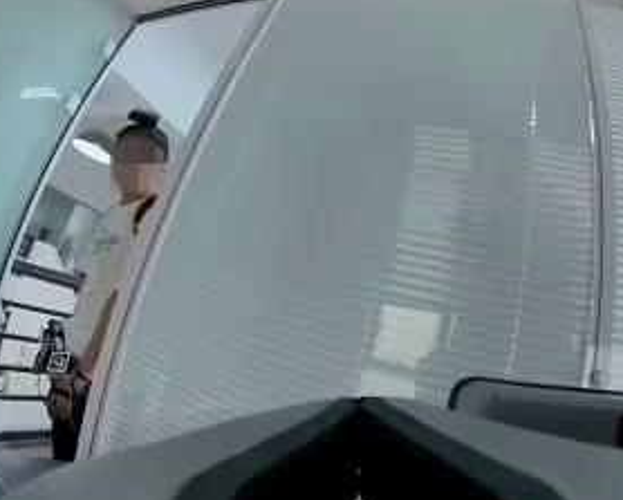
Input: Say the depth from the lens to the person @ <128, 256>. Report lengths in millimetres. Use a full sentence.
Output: The estimated depth of the person @ <128, 256> from the camera is 980mm.
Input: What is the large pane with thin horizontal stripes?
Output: A frosted glass panel
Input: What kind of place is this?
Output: It looks like an indoor office or lab area with glass partitions.
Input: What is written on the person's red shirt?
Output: The shirt is white, not red; its writing isn't legible.
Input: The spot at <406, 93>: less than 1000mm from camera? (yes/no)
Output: Yes
